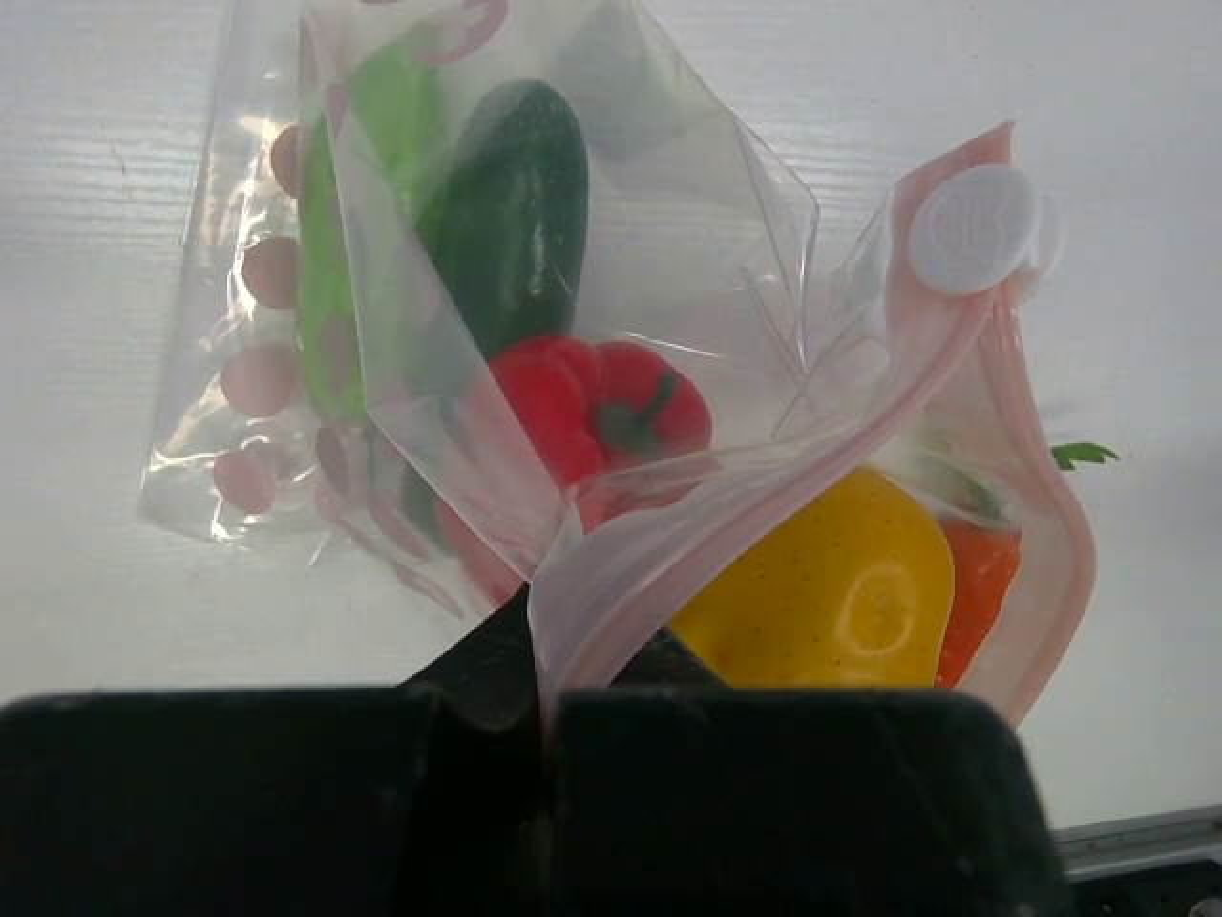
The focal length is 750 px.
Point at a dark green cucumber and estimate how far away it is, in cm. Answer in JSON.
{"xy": [506, 249], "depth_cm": 27.4}
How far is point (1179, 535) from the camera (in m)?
0.40
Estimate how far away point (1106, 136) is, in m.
0.32
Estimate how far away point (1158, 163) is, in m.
0.33
